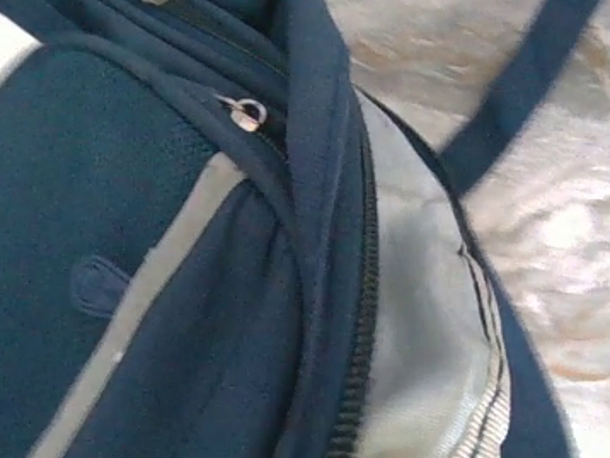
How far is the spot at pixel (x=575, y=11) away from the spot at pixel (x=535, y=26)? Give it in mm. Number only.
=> 20
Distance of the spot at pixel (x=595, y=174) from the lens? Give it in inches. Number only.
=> 11.9
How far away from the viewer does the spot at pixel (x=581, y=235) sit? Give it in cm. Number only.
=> 29.4
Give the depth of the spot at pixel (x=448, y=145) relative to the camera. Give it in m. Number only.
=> 0.306
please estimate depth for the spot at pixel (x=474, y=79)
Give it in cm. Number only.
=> 31.7
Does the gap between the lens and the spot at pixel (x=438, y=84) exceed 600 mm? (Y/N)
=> N
